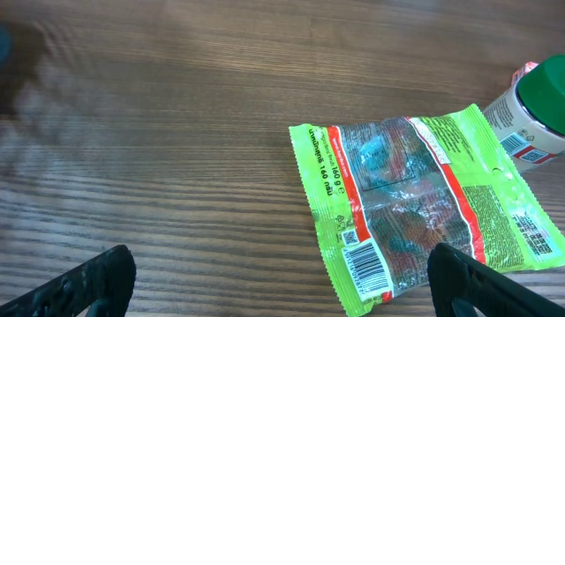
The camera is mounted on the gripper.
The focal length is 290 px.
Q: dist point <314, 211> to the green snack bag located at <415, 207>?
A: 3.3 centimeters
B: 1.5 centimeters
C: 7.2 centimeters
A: C
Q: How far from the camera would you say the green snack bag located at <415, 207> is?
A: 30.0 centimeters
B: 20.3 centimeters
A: B
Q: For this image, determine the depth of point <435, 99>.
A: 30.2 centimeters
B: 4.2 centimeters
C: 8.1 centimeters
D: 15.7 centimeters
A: A
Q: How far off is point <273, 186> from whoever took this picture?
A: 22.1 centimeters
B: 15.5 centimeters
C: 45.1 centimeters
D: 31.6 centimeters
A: A
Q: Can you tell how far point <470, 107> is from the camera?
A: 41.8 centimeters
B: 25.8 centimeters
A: B
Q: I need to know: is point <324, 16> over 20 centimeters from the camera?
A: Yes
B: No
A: A
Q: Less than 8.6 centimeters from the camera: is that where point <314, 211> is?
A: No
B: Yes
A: A
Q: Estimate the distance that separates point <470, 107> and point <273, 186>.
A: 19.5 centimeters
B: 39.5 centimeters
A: A
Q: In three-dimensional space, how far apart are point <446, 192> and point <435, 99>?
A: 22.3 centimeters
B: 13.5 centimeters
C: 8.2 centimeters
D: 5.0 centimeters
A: B
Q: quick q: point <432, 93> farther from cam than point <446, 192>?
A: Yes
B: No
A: A
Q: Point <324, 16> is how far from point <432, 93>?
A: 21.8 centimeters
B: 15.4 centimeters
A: B
